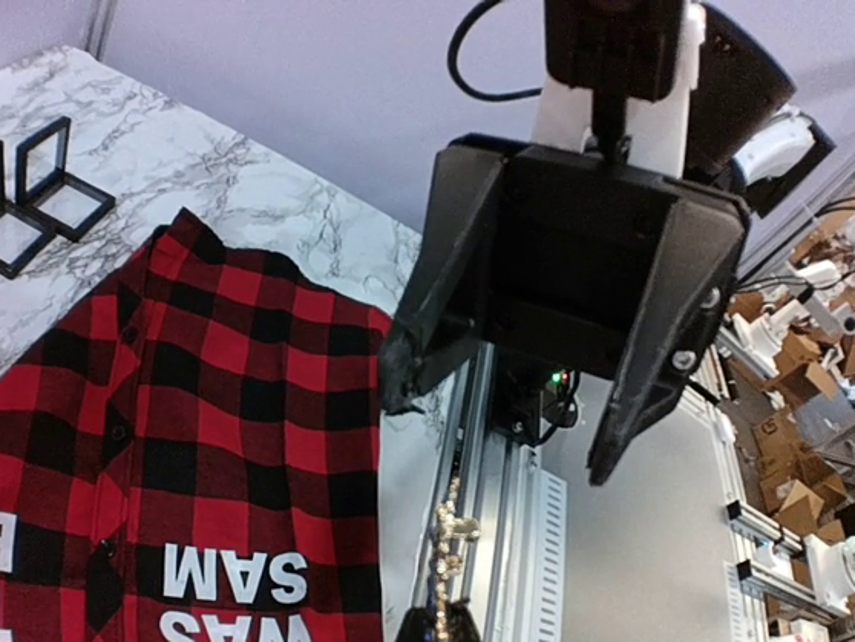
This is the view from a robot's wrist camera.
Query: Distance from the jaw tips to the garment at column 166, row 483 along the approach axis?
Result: About 19.0 centimeters
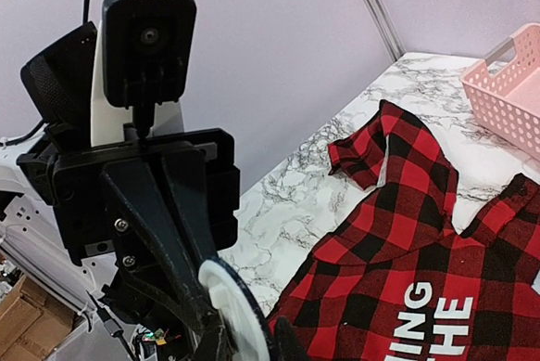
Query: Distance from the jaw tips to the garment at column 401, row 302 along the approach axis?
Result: About 13.5 centimeters
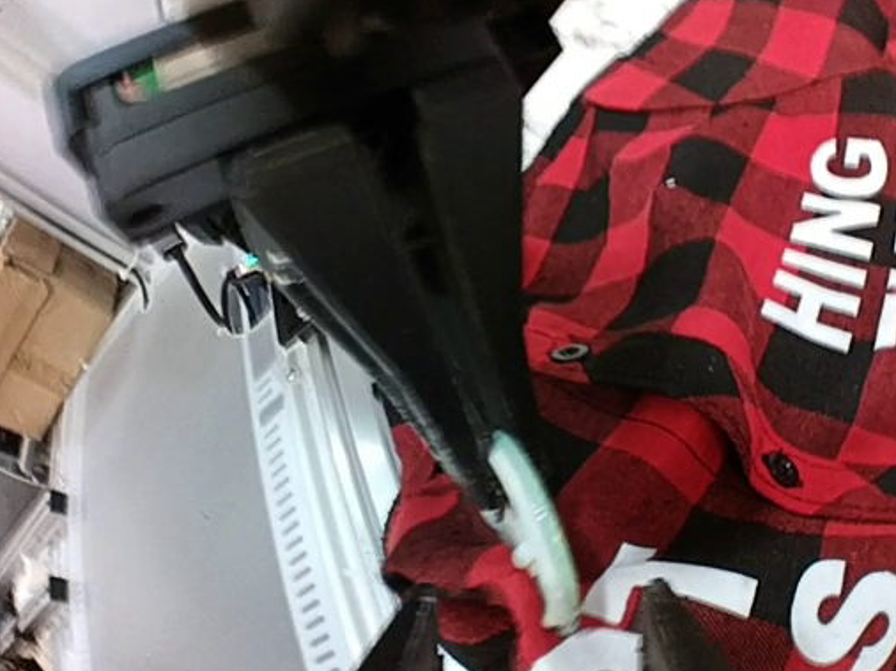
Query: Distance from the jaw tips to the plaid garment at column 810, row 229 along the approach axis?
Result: About 16.1 centimeters
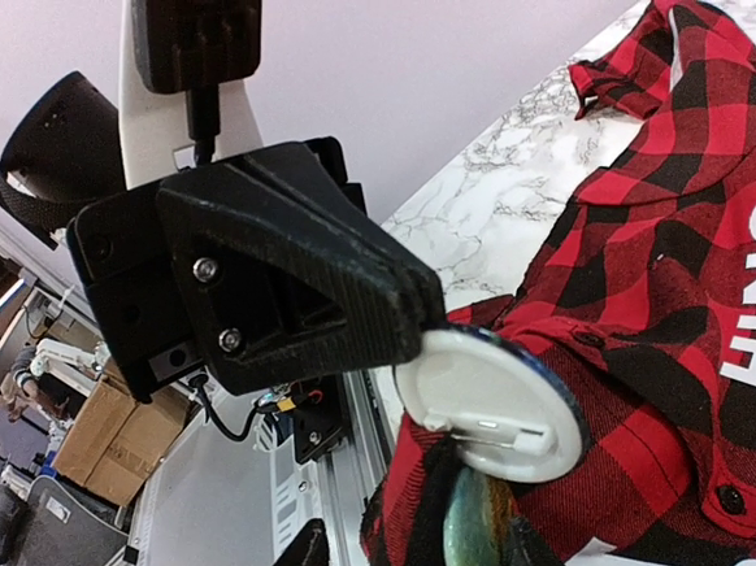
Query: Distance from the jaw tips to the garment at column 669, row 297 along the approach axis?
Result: About 11.8 centimeters
